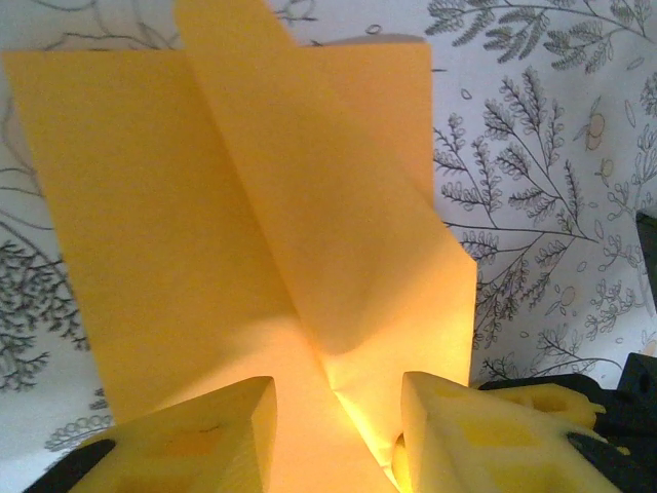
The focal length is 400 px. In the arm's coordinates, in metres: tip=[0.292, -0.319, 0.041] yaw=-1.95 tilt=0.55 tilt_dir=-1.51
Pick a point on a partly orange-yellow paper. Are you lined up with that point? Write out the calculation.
Partly orange-yellow paper: pixel (247, 233)
Spot straight below the gripper: (299, 352)
Error right in the picture ≈ -0.012 m
Error up in the picture ≈ 0.036 m
Picture right, in the arm's axes = (cos(yaw), sin(yaw)) = (cos(-1.95), sin(-1.95)) = (-0.370, -0.929)
Picture up, in the arm's axes = (-sin(yaw), cos(yaw)) = (0.929, -0.370)
Move = error right × picture right + error up × picture up = -0.012 × (-0.370, -0.929) + 0.036 × (0.929, -0.370) = (0.038, -0.002) m
New position = tip + move = (0.292, -0.319) + (0.038, -0.002) = (0.330, -0.321) m
Length of the move = √(0.038² + (-0.002)²) = 0.038 m
Lined up (within 0.02 m)? 0.038 ≥ 0.02, so no
